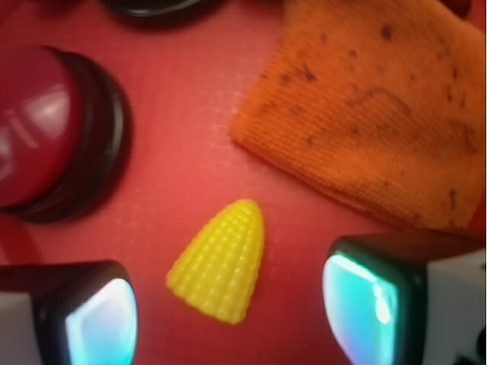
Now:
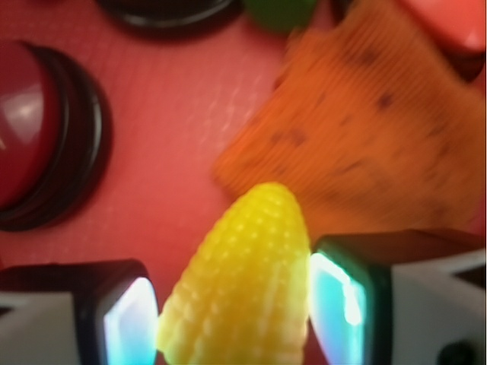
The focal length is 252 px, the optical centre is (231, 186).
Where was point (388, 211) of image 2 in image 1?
[413, 140]
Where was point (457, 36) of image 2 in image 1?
out of view
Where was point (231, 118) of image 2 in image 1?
[241, 85]
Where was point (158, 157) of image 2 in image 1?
[178, 134]
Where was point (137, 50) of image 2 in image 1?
[144, 42]
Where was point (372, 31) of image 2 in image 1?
out of view
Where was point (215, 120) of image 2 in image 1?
[227, 90]
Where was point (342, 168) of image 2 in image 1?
[357, 100]
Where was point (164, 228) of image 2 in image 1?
[193, 200]
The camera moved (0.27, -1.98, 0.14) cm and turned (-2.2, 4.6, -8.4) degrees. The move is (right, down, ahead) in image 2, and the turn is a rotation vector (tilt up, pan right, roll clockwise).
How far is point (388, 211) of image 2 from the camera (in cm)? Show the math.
Match in image 1: (413, 140)
Lens distortion: too large to triangulate
Estimated depth ≈ 8.9 cm
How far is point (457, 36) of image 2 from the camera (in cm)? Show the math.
Match in image 1: out of view, so can't triangulate
Estimated depth ≈ 8.1 cm
